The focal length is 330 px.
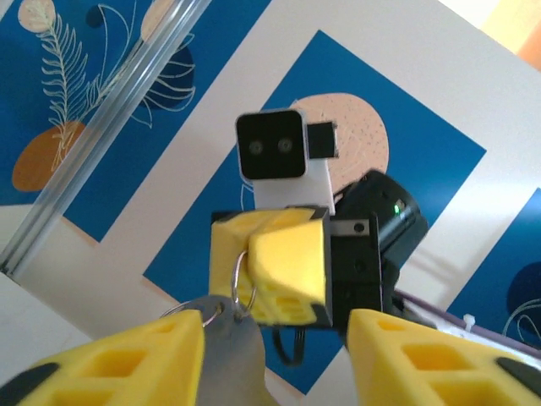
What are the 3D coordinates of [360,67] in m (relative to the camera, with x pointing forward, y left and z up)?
(0.662, -0.179, 0.270)

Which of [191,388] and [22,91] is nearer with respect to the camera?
[191,388]

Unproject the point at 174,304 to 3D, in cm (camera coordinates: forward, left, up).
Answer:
(68.1, 19.8, -21.0)

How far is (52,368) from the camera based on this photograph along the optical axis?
6.3 centimetres

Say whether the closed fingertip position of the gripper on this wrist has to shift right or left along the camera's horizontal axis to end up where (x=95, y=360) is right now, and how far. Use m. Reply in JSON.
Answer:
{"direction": "left", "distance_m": 0.037}

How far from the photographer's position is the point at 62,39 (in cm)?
47.4

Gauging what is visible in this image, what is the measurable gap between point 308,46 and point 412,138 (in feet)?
0.917

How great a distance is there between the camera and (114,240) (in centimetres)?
68.3

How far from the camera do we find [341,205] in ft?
0.868

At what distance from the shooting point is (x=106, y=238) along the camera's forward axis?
0.684 meters

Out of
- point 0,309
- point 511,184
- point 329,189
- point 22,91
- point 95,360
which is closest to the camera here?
point 95,360

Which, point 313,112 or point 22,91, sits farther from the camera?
point 313,112

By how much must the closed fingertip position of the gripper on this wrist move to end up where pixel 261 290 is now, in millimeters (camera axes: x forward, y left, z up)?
(31, 5, 2)

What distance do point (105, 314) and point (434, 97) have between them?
80.4cm

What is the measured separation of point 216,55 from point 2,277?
0.589 meters

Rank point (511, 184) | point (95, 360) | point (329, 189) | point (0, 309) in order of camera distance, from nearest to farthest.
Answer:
point (95, 360), point (329, 189), point (0, 309), point (511, 184)

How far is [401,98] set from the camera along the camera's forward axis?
661 millimetres

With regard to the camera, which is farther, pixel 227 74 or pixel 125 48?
pixel 227 74

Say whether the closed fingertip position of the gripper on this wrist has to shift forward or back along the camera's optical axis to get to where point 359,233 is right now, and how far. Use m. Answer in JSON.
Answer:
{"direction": "forward", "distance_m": 0.100}

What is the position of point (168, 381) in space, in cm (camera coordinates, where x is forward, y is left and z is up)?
(6.7, 2.1, -3.6)

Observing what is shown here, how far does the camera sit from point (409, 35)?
25.90 inches

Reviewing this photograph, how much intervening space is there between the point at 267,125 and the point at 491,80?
66.5cm

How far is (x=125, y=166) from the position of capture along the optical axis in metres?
0.679

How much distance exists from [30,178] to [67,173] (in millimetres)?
69

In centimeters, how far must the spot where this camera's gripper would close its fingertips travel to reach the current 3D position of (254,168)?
12.3

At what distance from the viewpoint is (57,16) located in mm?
444

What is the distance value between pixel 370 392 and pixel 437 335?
0.80 inches
